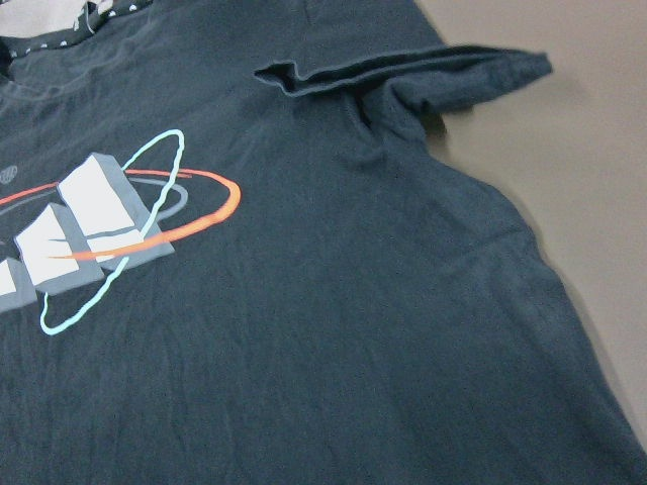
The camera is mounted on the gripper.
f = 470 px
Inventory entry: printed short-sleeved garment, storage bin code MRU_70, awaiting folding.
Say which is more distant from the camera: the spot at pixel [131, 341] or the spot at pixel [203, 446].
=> The spot at pixel [131, 341].
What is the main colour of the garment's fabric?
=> The fabric is a dark blue-grey.
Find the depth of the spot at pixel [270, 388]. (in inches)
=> 10 in.
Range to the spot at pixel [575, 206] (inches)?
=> 10 in.
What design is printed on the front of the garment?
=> The print shows three slanted, block-like bars encircled by curved loops.
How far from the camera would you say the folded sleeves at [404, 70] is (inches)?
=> 11 in.
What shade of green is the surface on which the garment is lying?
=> The surface is not green; it is a beige-brown colour.
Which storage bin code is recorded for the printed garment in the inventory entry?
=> The recorded storage bin code is MRU_70.
